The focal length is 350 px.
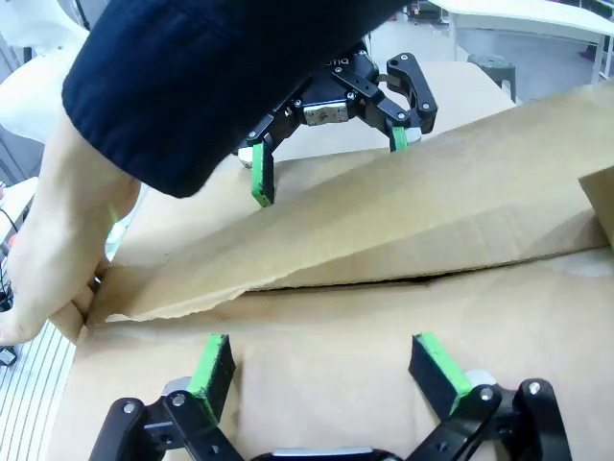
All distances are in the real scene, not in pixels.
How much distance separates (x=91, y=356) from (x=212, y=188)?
10.25 inches

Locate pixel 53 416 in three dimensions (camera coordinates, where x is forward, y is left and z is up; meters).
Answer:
(0.388, 0.402, -0.282)

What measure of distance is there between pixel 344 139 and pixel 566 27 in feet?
4.069

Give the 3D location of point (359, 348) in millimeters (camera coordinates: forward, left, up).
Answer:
(257, -40, -85)

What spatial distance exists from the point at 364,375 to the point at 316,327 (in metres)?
0.058

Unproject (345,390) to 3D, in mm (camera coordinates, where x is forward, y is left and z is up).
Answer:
(236, -28, -111)

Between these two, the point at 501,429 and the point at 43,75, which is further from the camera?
the point at 43,75

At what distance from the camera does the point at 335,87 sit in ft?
1.035

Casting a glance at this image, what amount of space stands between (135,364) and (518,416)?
304 millimetres

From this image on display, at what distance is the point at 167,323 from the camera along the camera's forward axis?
307 millimetres

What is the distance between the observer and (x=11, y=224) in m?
0.631

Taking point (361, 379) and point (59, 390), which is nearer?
point (361, 379)

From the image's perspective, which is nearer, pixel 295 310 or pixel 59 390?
pixel 295 310

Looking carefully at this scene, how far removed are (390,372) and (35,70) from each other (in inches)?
24.58

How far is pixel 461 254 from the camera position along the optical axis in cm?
28.7

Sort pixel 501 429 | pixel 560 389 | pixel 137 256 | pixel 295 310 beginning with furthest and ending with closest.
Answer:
pixel 137 256 > pixel 295 310 > pixel 560 389 > pixel 501 429

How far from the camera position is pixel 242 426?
22.8cm

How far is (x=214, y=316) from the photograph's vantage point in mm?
301

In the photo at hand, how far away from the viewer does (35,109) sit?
0.396 meters

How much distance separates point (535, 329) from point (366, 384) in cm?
14.4

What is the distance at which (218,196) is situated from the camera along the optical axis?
0.430 m

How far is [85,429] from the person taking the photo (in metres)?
0.238

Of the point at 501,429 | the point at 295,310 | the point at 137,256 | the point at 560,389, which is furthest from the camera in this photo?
the point at 137,256
